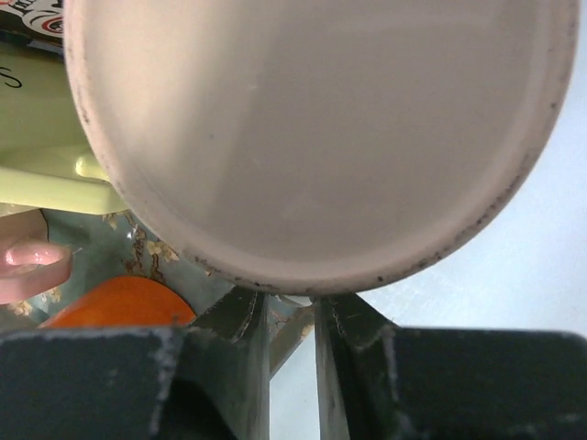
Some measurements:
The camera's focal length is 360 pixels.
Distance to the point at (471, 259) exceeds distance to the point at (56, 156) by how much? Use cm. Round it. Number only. 4
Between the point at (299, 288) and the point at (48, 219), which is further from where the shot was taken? point at (48, 219)
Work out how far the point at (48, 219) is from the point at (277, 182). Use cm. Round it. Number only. 21
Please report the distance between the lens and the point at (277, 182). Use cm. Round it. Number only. 9
